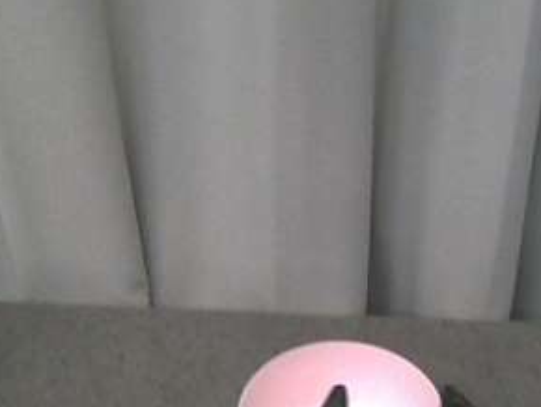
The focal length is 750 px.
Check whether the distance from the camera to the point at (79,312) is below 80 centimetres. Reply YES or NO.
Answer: YES
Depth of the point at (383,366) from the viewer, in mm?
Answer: 470 millimetres
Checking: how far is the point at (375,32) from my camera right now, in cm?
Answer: 48.7 centimetres
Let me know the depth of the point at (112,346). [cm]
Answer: 55.8 centimetres
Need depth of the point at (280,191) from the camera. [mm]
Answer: 520 millimetres
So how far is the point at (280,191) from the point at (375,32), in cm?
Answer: 12.4 centimetres
